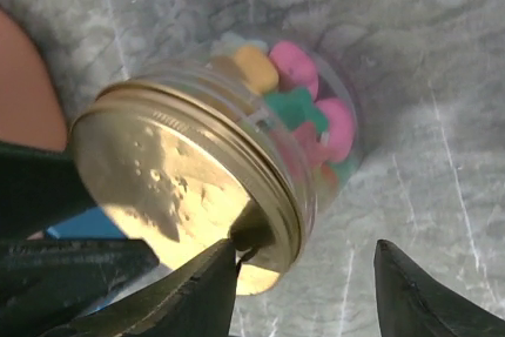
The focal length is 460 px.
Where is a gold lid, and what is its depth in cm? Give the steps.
Location: (172, 168)
Edge pixels: (100, 95), (281, 276)
Span in pixels = √((281 − 100)² + (276 − 95)²) = 256 px
Physical span ≈ 7.8 cm
Depth = focal length × physical span ÷ span in pixels = 460 × 7.8 ÷ 256 = 14.0 cm
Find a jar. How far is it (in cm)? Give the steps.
Location: (231, 139)
Edge pixels: (135, 76), (316, 216)
Span in pixels = √((316 − 135)² + (216 − 76)²) = 229 px
Physical span ≈ 7.0 cm
Depth = focal length × physical span ÷ span in pixels = 460 × 7.0 ÷ 229 = 14.1 cm
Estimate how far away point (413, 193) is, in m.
0.195
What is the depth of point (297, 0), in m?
0.169
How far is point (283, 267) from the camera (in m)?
0.147
